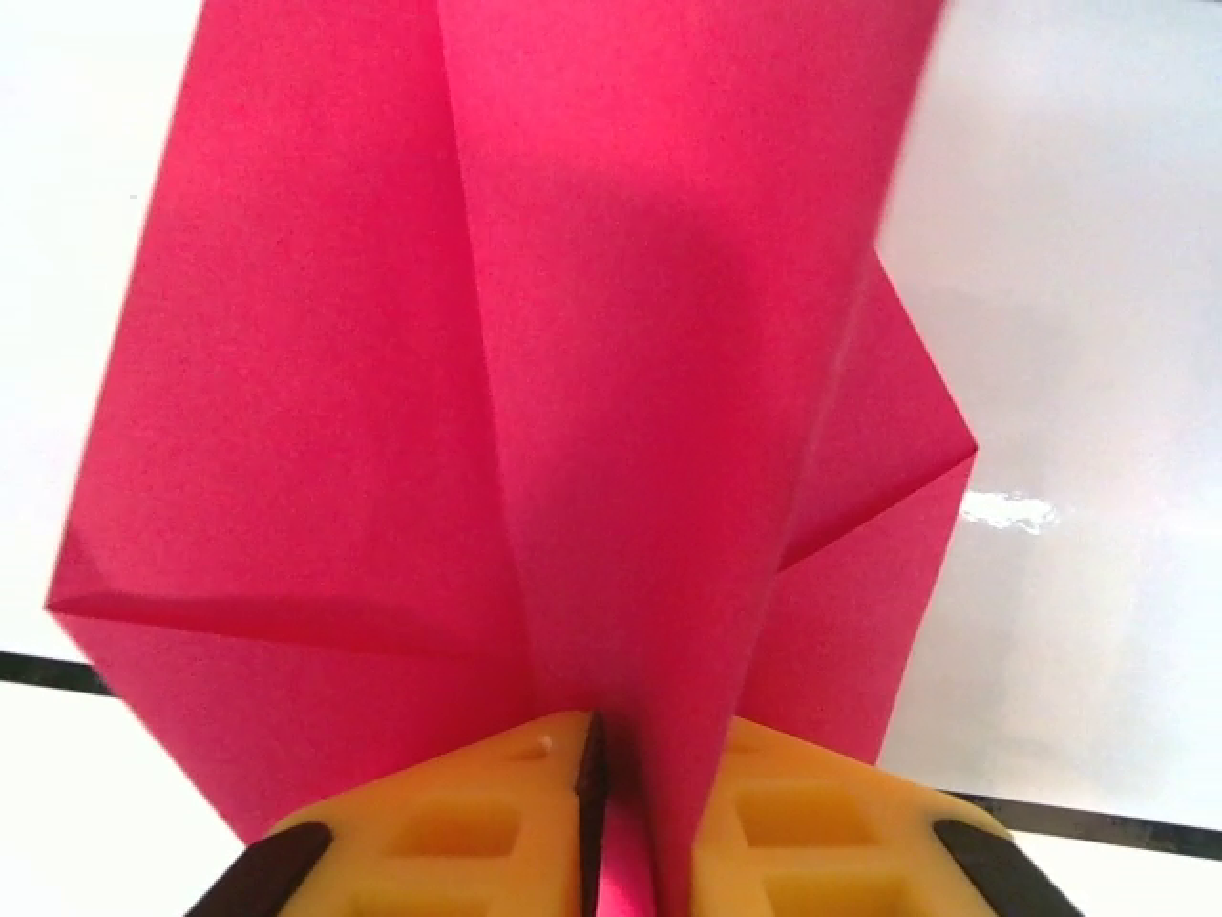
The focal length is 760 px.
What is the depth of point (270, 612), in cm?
8.9
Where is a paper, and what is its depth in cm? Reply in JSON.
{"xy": [524, 396], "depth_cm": 8.7}
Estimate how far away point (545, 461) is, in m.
0.09
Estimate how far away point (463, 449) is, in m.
0.09
